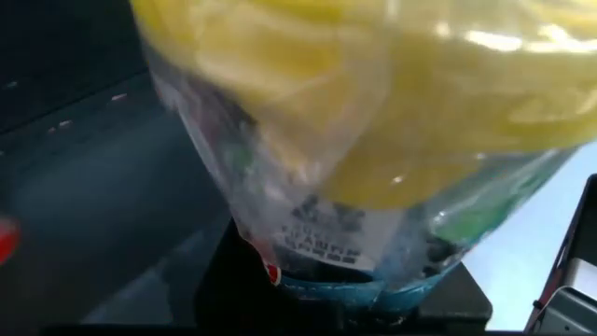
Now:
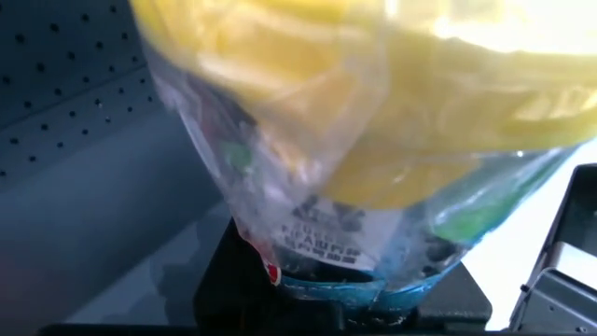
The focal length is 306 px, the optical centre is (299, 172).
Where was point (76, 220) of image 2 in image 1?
[79, 232]
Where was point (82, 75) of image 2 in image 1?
[87, 77]
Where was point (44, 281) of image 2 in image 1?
[44, 299]
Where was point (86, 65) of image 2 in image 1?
[91, 67]
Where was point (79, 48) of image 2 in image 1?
[85, 48]
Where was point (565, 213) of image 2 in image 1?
[581, 227]
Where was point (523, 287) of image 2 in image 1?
[537, 303]
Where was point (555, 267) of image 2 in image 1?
[571, 285]
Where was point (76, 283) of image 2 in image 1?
[79, 301]
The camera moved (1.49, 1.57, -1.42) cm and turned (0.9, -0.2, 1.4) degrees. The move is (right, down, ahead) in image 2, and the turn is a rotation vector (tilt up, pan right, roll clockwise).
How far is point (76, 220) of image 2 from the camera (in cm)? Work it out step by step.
Match in image 1: (79, 232)
Lens distortion: small
With the camera's turn undone = (79, 232) rotated by (-0.9, 0.2, -1.4) degrees = (81, 242)
Disparity in y = 242 - 220 = 22 px
Pixels from centre = 242 - 172 = 70 px
Depth = (focal length × move down - pixels from centre × move ahead) / disparity = (306 × 1.57 - 70 × (-1.42)) / 22 = (480.42 - (-99.4)) / 22 = 579.82 / 22 = 26.4 cm
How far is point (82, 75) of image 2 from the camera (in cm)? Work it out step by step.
Match in image 1: (87, 77)
Lens distortion: small
With the camera's turn undone = (87, 77) rotated by (-0.9, 0.2, -1.4) degrees = (87, 88)
Disparity in y = 88 - 75 = 13 px
Pixels from centre = 88 - 172 = -84 px
Depth = (focal length × move down - pixels from centre × move ahead) / disparity = (306 × 1.57 - (-84) × (-1.42)) / 13 = (480.42 - 119.28) / 13 = 361.14 / 13 = 27.8 cm
